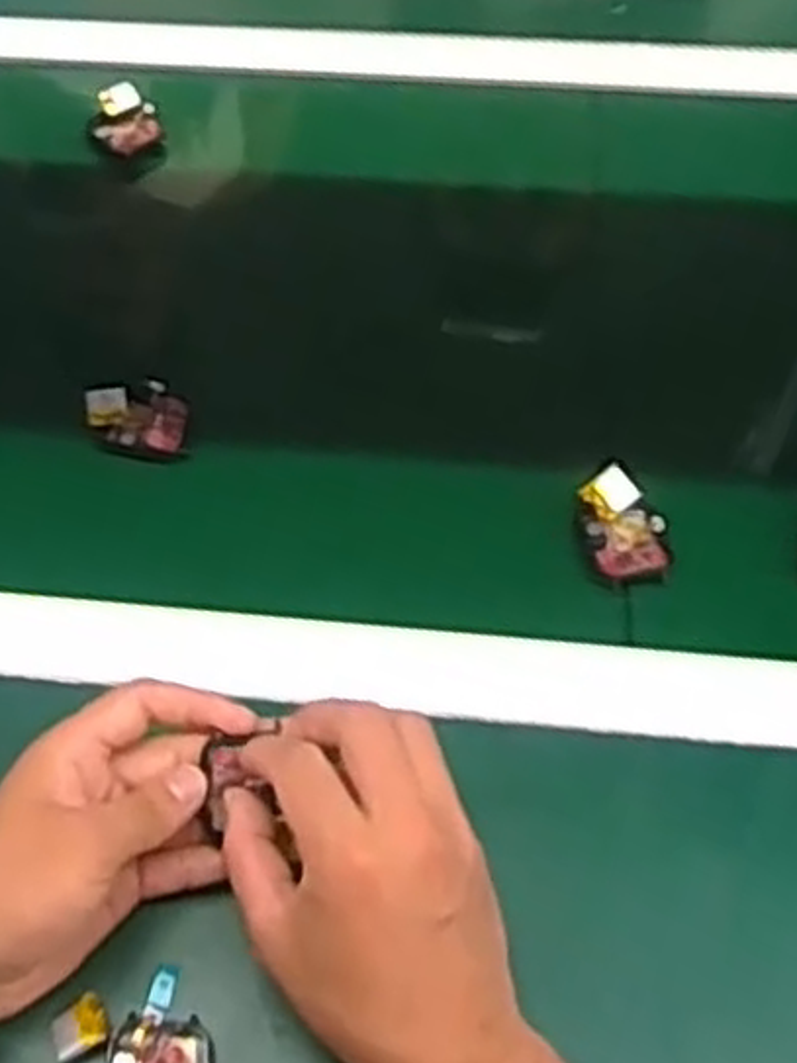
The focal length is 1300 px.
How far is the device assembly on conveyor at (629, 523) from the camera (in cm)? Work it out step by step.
Endpoints: (616, 460), (616, 587)
Real size ≈ 5.8 cm
Size in pixels = 587 − 460 = 127 px
Depth = focal length × real size / size in pixels = 1300 × 5.8 / 127 = 59.4 cm
